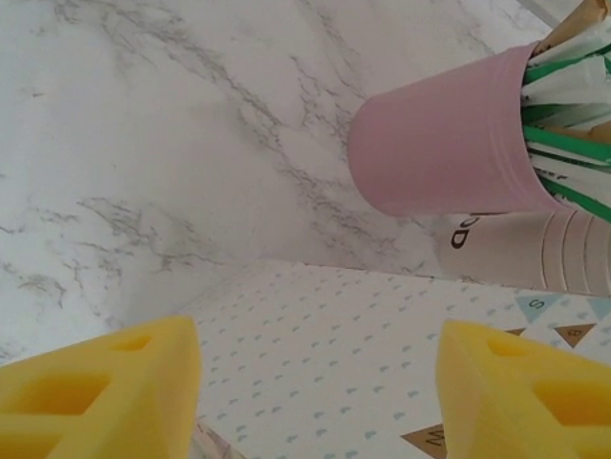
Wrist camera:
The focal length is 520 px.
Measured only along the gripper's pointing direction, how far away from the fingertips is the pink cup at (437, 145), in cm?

24.6 centimeters more.

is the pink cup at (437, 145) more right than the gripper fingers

yes

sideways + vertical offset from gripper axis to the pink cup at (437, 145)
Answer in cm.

It's 7.6 centimeters to the right and 7.2 centimeters down.

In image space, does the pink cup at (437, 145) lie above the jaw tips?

Yes.

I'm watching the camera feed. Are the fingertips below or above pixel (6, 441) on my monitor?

The fingertips appear above pixel (6, 441) in the picture.

